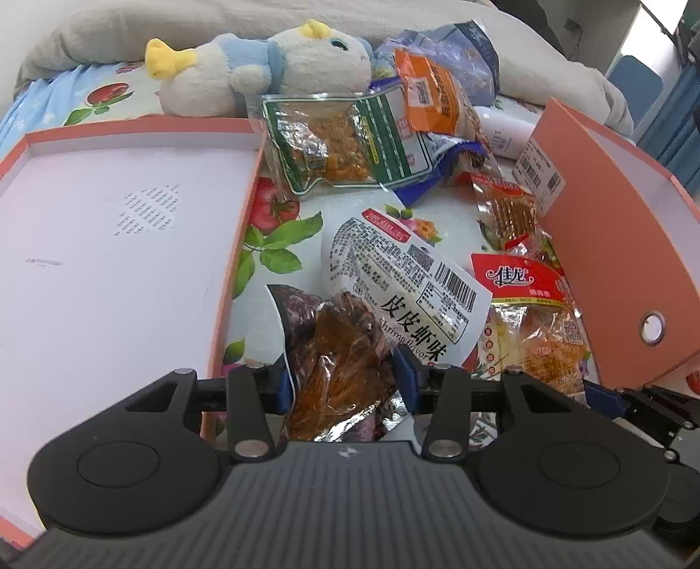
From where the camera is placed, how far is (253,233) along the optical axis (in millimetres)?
229

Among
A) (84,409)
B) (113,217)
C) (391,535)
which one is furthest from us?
(113,217)

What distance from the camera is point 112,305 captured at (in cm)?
17.1

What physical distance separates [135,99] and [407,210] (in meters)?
0.38

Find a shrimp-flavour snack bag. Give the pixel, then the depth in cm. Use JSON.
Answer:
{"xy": [393, 284], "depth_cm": 16.6}

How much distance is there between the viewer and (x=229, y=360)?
17.2 centimetres

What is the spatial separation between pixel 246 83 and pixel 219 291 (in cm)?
18.1

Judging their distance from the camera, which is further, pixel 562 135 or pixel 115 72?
pixel 115 72

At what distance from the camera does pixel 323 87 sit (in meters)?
0.28

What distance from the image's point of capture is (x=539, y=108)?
0.57 m

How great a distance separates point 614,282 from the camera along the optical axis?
0.21 metres

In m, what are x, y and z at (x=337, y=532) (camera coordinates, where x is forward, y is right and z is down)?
(0.040, -0.002, 0.041)

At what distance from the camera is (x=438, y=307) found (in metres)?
0.17

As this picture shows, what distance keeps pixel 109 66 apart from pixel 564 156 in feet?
2.35

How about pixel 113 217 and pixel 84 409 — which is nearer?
pixel 84 409

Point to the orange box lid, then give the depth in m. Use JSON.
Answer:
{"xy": [109, 211], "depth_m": 0.211}

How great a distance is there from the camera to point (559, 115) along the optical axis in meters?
0.27

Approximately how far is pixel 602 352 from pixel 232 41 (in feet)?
1.47

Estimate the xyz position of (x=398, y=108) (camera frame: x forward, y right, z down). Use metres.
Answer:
(0.281, 0.046, -0.157)
